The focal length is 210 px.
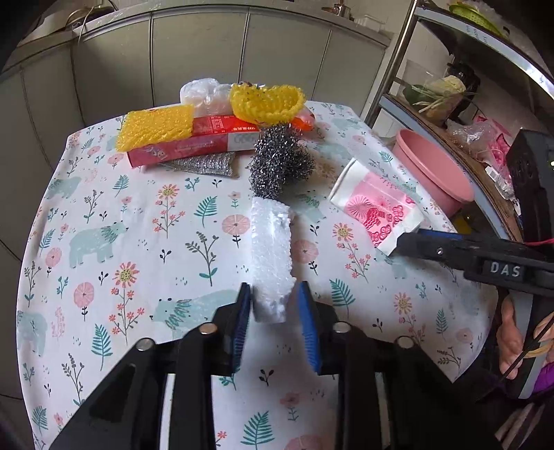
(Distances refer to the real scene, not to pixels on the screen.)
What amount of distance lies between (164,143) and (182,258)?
4.53 inches

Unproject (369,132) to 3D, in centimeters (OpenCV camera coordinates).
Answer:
(16.7, -18.2, 31.8)

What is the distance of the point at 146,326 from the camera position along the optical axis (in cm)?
11.1

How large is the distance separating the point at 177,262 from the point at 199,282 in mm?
24

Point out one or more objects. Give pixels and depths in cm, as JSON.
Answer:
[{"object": "silver cloth", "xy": [204, 164], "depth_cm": 19.4}, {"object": "red box", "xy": [194, 145], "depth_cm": 18.8}, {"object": "table", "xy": [104, 207], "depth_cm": 15.4}, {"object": "steel scourer", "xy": [277, 159], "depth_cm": 16.3}, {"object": "white foam strip", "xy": [270, 252], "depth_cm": 14.4}]

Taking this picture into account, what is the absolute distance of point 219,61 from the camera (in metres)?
0.67

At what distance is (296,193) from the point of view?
204 millimetres

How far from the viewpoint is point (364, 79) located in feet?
2.96

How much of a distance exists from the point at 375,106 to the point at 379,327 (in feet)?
2.43

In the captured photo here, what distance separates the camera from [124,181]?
0.18 metres

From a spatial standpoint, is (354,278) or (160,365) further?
(354,278)

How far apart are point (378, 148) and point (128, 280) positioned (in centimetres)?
36.6

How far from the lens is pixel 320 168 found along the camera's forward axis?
0.777 ft

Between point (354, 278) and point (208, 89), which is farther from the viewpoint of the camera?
point (208, 89)

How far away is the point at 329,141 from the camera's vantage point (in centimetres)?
28.2

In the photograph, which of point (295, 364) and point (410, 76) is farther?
point (410, 76)

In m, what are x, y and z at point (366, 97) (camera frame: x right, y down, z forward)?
(0.557, -0.840, 1.017)

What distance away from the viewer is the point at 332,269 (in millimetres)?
162
